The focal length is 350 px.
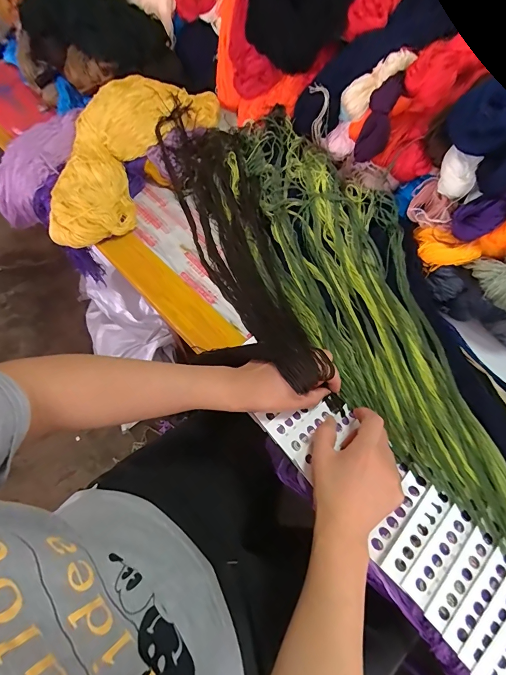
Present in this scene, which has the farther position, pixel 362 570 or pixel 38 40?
pixel 38 40

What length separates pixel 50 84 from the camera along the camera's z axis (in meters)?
0.774

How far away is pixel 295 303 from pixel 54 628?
0.418 m

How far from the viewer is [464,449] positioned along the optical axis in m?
0.364

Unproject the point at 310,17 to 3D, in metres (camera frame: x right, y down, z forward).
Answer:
(0.090, -0.500, 0.546)

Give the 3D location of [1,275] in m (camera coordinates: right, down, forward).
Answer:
(-1.001, -0.249, 1.391)

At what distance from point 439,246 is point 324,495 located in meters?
0.382

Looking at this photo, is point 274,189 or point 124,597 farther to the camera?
point 274,189

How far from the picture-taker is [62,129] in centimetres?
64.9

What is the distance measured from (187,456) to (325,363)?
12.76 inches

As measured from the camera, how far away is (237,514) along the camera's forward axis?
1.929 ft

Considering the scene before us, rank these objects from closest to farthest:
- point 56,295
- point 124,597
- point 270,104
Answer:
1. point 124,597
2. point 270,104
3. point 56,295

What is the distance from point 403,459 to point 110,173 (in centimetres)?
63.4

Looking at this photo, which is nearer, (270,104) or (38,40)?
(270,104)

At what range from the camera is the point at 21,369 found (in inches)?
13.46

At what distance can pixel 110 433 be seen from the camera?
1.079 m

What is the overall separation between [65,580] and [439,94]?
2.187ft

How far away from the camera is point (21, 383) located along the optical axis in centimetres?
33.5

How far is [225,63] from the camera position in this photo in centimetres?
68.6

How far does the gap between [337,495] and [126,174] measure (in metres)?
0.635

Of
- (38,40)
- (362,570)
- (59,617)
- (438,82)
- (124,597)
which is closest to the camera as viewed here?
(59,617)

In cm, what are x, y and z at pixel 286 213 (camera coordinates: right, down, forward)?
(5.4, -20.1, 56.5)

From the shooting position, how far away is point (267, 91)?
0.623 metres
